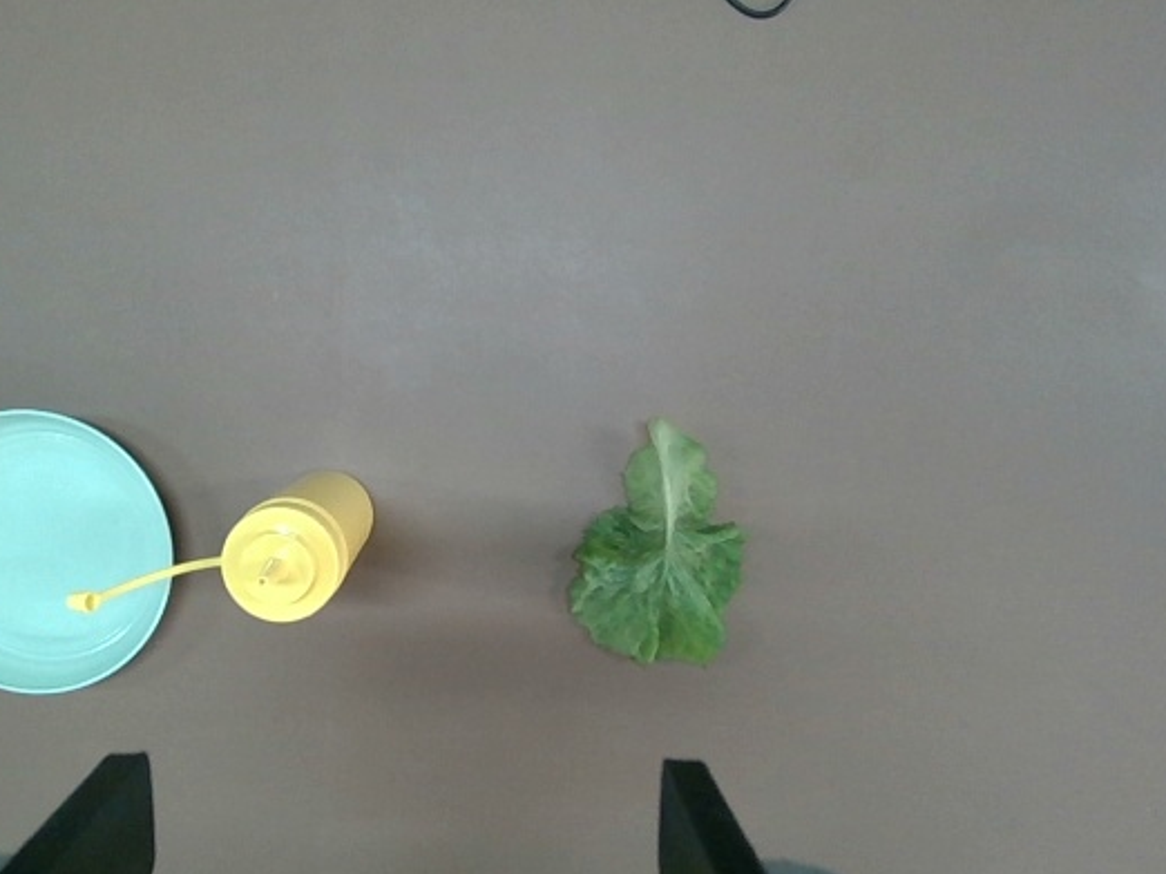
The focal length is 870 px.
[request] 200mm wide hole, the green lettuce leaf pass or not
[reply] Yes.
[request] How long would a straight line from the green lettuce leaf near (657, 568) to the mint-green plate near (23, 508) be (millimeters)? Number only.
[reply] 445
